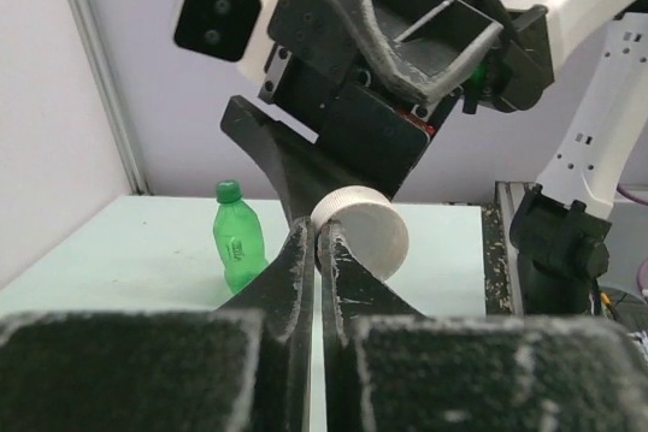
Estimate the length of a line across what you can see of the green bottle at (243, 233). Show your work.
Real size ≈ 5.7 cm
Endpoints: (216, 240), (260, 229)
Size in pixels = √((260 - 216)² + (240 - 229)²) = 45 px
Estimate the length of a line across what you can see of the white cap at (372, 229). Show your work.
Real size ≈ 3.7 cm
Endpoints: (329, 194), (405, 257)
Size in pixels = √((405 - 329)² + (257 - 194)²) = 99 px
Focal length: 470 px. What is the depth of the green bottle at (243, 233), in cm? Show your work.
Distance from the camera = focal length · real size / size in pixels = 470 · 5.7 / 45 = 59.5 cm
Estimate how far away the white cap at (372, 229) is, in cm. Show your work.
Distance from the camera = focal length · real size / size in pixels = 470 · 3.7 / 99 = 17.6 cm
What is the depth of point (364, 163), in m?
0.237
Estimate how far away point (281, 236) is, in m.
0.762
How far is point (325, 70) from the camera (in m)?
0.235
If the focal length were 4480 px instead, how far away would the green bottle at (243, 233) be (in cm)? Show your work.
Distance from the camera = focal length · real size / size in pixels = 4480 · 5.7 / 45 = 567.5 cm
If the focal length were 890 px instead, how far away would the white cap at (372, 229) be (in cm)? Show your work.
Distance from the camera = focal length · real size / size in pixels = 890 · 3.7 / 99 = 33.3 cm
